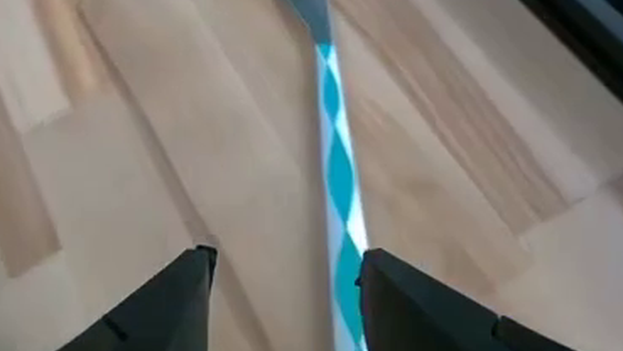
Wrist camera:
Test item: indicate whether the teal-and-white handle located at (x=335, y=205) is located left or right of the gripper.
Relative to my fingers, the teal-and-white handle located at (x=335, y=205) is on my right.
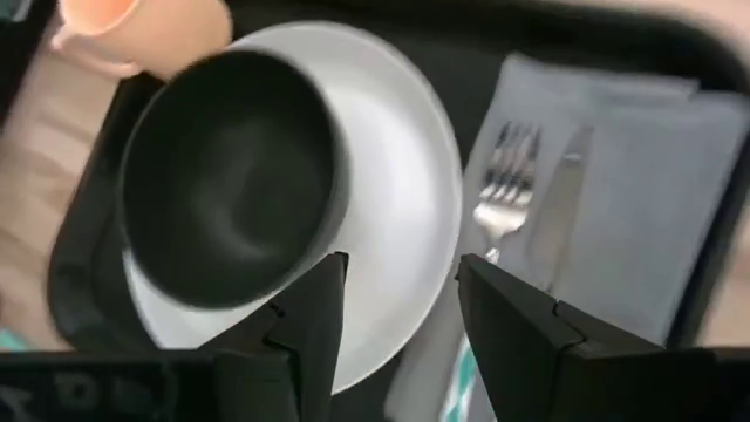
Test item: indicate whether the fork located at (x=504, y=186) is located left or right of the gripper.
Relative to my fingers, the fork located at (x=504, y=186) is on my right.
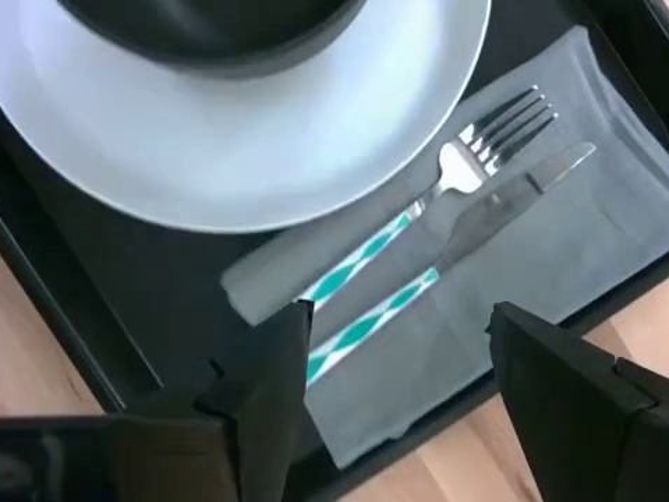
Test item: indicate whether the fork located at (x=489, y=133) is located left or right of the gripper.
Relative to my fingers, the fork located at (x=489, y=133) is on my right.
